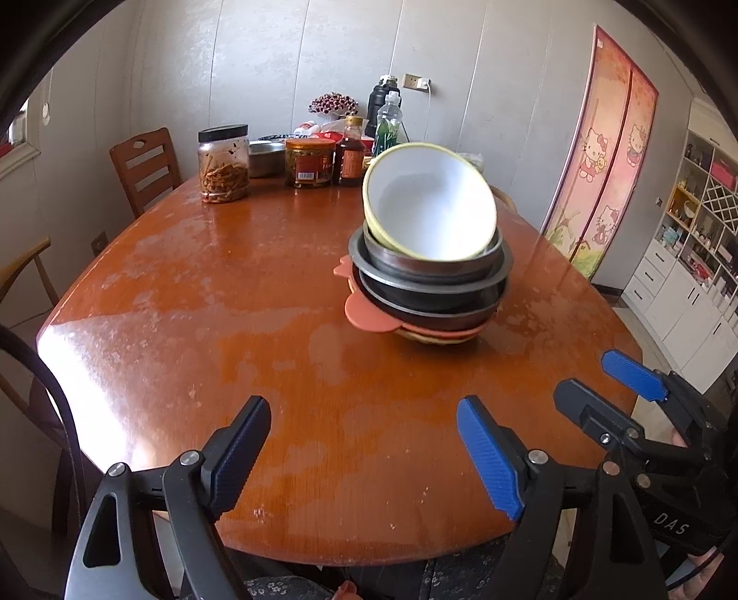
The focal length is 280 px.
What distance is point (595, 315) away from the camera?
0.323 m

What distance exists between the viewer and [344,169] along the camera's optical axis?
1.647 ft

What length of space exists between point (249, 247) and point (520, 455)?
0.338 metres

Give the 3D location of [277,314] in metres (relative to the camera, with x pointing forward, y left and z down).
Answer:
(0.240, 0.078, -0.007)

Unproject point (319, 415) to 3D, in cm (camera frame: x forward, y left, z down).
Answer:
(17.7, 3.0, 6.1)

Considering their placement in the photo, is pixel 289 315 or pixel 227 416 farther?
pixel 289 315

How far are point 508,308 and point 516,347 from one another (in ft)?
0.208

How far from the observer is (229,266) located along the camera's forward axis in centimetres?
28.5

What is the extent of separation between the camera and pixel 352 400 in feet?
0.617

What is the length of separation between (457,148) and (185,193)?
1.217 m

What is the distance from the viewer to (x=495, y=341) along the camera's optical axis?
251mm

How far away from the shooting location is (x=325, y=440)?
16.4 centimetres

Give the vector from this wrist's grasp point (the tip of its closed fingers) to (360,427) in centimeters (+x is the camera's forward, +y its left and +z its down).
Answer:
(4.3, 0.3, 3.3)

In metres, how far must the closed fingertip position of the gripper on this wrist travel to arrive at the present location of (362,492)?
0.064

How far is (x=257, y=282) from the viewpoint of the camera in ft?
0.885

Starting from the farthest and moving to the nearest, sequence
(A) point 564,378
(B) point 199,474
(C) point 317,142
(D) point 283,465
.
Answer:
(C) point 317,142, (A) point 564,378, (D) point 283,465, (B) point 199,474

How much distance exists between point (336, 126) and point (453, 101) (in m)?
0.742

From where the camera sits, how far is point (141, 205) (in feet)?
2.566

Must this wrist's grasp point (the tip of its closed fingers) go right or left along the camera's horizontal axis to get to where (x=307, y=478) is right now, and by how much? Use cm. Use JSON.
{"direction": "left", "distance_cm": 3.4}

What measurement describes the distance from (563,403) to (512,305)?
214 mm

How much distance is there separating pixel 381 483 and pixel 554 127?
179.8 centimetres

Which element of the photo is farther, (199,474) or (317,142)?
(317,142)

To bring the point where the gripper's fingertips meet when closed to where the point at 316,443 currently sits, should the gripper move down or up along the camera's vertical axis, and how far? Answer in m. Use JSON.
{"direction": "down", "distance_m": 0.040}

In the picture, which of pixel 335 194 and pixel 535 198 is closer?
pixel 335 194

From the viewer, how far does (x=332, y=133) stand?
25.90 inches

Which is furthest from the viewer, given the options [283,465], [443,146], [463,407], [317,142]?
[443,146]

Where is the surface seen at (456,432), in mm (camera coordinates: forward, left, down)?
(177, -62, 76)
